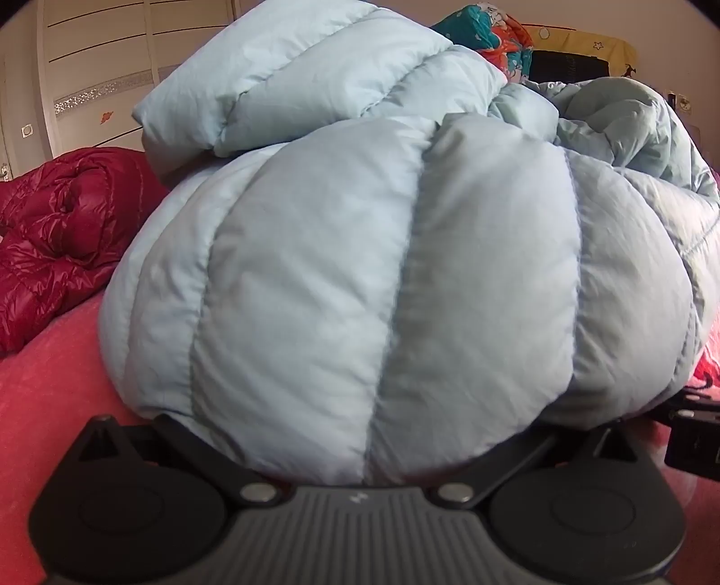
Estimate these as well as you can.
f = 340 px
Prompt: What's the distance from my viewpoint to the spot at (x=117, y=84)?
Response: 4.6 feet

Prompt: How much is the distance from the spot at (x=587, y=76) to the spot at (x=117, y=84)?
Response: 8.6 feet

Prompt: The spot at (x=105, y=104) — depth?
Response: 4.6 feet

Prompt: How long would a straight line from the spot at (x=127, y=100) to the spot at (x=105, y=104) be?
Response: 0.5 feet

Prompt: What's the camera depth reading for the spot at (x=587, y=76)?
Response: 2.7 feet

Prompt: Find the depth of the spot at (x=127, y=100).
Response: 4.9 feet

